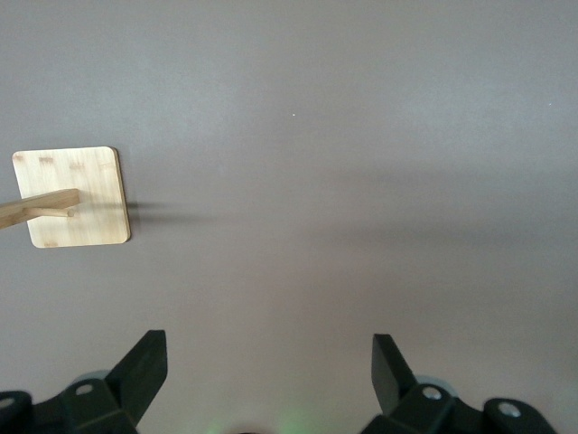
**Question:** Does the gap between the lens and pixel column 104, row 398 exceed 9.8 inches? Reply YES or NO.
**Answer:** NO

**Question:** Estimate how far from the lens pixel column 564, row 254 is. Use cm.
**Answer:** 63.8 centimeters

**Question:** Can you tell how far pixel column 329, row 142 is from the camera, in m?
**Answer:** 0.573 meters

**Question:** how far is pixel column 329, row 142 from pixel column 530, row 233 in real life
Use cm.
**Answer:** 40.3 centimeters

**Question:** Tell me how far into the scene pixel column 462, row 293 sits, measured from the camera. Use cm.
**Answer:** 64.7 centimeters

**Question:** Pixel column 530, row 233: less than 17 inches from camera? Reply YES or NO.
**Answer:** NO

